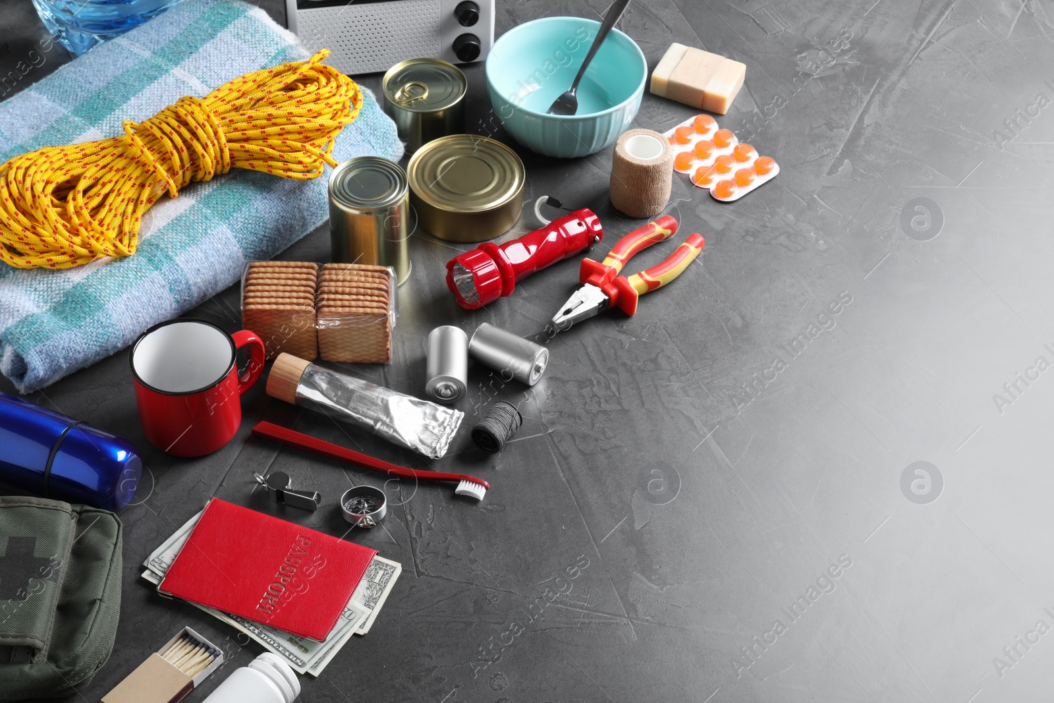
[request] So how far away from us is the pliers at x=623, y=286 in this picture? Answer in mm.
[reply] 1138mm, roughly.
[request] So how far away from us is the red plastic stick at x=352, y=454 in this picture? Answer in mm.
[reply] 1044mm, roughly.
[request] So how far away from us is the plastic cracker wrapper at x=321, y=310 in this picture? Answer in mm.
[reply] 1062mm, roughly.
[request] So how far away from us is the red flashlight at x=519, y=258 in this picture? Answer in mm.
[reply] 1140mm, roughly.
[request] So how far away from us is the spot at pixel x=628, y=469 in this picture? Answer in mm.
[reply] 1060mm, roughly.
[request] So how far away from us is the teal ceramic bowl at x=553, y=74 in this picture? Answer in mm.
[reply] 1304mm, roughly.
